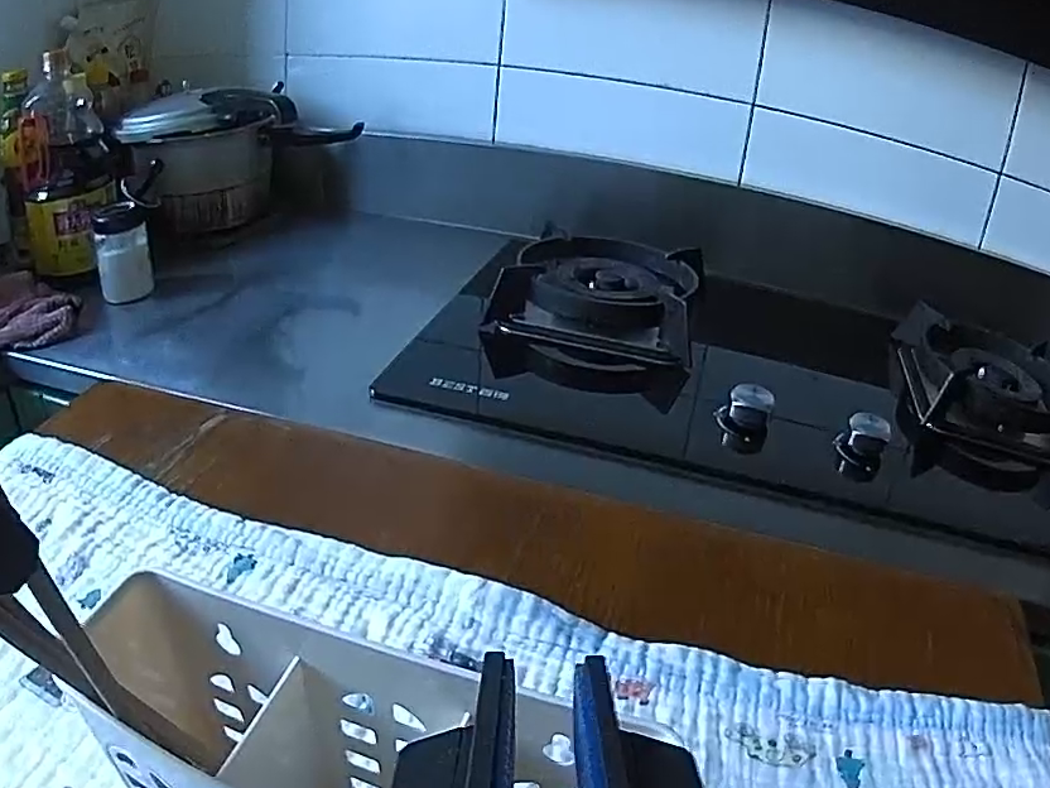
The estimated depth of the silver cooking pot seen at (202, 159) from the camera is 86.9 cm.
